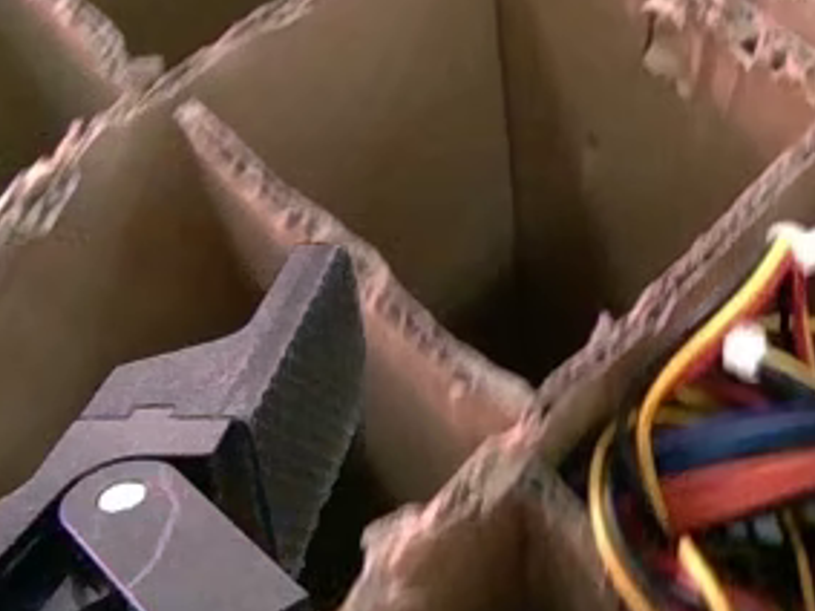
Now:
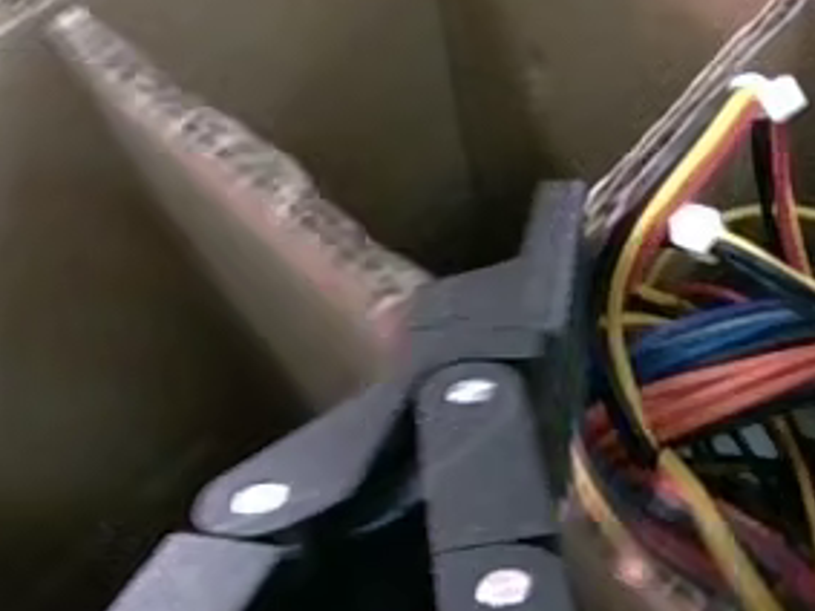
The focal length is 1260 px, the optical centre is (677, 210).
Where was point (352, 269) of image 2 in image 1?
[431, 357]
